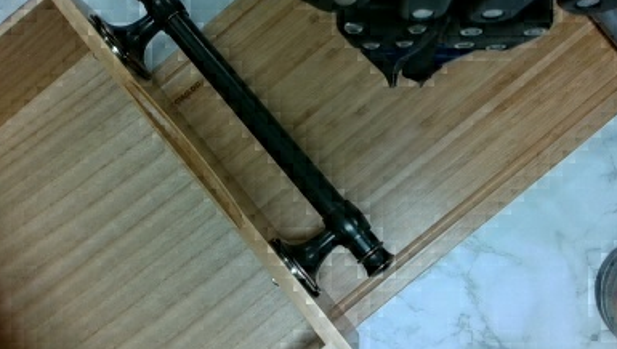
<question>Depth of the black handle at pixel [260, 135] from the viewer? (Unit: inches) Roughly is fine.</question>
<answer>Somewhere near 15in.</answer>
<question>Determine the distance from the surface at [459, 300] to the black handle at pixel [260, 135]. (Unit: inches) Roughly is fine.</question>
<answer>Somewhere around 8in.</answer>
<question>How far away does the surface at [204, 328] sit from the point where this was shot? (Unit: inches) Roughly is fine.</question>
<answer>The depth is 17in.</answer>
<question>Verify: the surface at [242, 204] has smaller depth from the camera than the surface at [63, 280]. Reply YES or NO.</question>
<answer>YES</answer>
<question>how far is it the surface at [63, 280] to the surface at [242, 204]
(Unit: inches) Roughly is fine.</question>
<answer>~8in</answer>
<question>Where along the depth axis is the surface at [69, 258], counting from the camera? (Unit: inches) Roughly is fine.</question>
<answer>Looks like 18in.</answer>
<question>what is distance of the surface at [435, 138] to the camera
(Unit: inches) Roughly is fine.</question>
<answer>About 17in from the camera.</answer>
